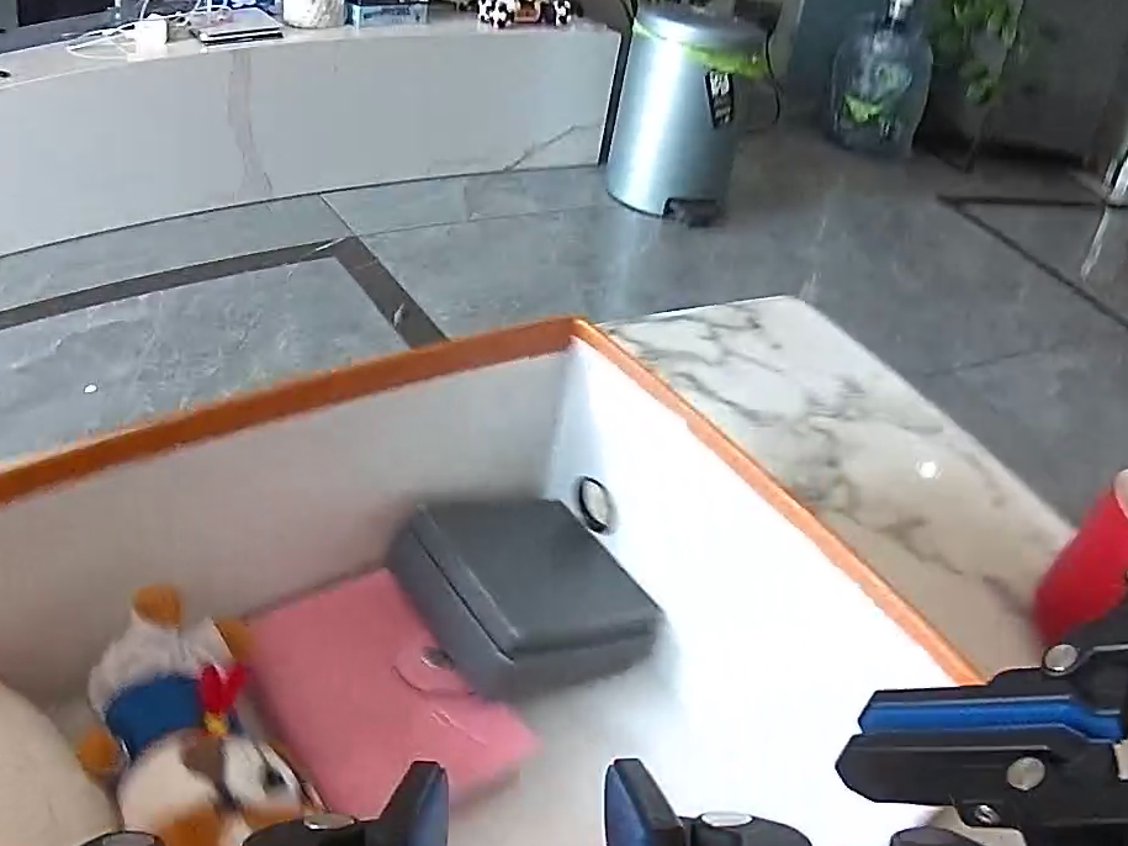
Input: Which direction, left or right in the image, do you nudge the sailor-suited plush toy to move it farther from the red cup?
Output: left
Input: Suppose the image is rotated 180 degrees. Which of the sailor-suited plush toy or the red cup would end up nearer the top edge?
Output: the sailor-suited plush toy
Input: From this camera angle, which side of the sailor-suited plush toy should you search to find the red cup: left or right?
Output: right
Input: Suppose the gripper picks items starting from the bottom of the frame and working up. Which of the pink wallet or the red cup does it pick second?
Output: the red cup
